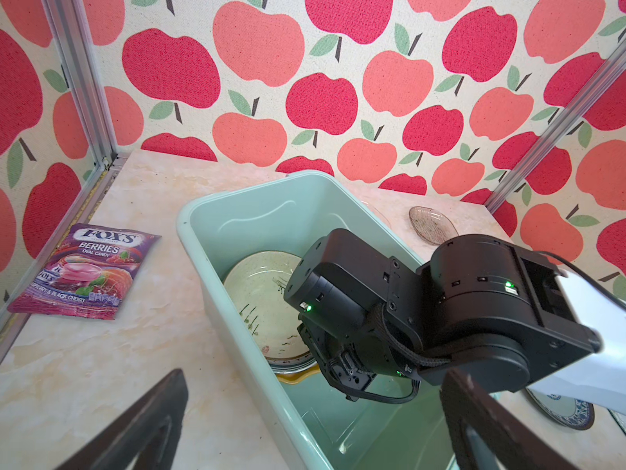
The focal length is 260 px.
The planar move that aligns the end effector with the plastic bin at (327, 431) is 1 inch to the right and 12 inches down.
The forward offset of the plastic bin from the gripper's fingertips along the tool axis is 6 inches.
